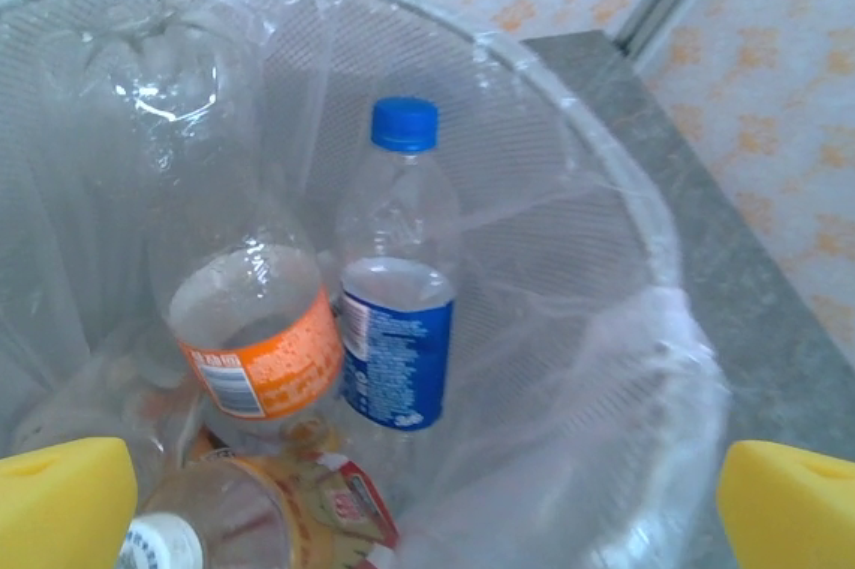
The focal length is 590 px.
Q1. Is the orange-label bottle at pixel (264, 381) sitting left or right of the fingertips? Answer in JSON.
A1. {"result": "left"}

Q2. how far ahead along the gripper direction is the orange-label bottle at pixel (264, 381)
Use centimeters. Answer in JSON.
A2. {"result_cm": 13.1}

